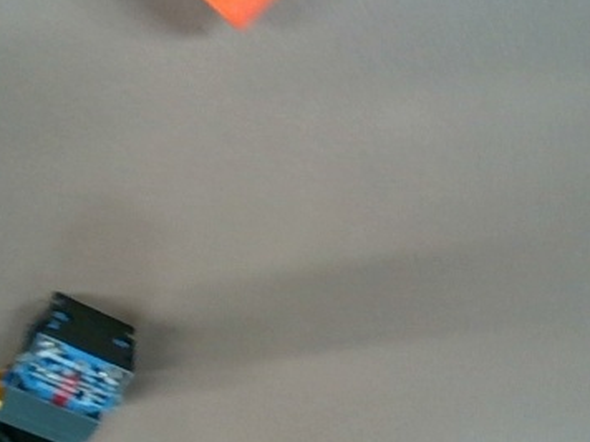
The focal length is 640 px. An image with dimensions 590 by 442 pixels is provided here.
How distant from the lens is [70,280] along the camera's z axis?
0.222 metres

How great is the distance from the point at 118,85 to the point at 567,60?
150mm

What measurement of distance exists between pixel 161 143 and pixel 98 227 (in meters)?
0.037

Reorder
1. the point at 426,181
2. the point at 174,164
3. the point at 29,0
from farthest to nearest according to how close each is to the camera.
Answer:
the point at 426,181, the point at 174,164, the point at 29,0

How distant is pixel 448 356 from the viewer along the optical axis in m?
0.266

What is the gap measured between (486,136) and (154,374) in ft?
0.494

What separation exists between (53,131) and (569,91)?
0.174 m

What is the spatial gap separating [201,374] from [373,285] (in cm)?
7.5

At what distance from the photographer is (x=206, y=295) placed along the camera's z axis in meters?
0.234

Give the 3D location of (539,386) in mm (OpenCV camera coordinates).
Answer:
(106, 73, 282)

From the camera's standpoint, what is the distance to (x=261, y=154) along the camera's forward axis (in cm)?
21.8

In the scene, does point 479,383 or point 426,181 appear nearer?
point 426,181

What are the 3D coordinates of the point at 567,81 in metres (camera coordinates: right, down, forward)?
(0.093, -0.047, 0.229)

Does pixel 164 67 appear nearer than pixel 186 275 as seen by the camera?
Yes

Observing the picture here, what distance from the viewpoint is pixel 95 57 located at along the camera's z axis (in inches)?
7.71

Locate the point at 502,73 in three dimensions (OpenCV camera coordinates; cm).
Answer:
(6.9, -4.9, 22.4)

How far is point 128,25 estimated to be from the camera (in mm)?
194

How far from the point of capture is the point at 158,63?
0.200 m

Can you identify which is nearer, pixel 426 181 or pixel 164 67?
pixel 164 67

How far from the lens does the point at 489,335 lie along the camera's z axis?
0.266 metres

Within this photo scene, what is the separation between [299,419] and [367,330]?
49 mm

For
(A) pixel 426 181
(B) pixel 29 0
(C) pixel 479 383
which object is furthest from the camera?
(C) pixel 479 383

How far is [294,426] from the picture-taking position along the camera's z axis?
0.265 m
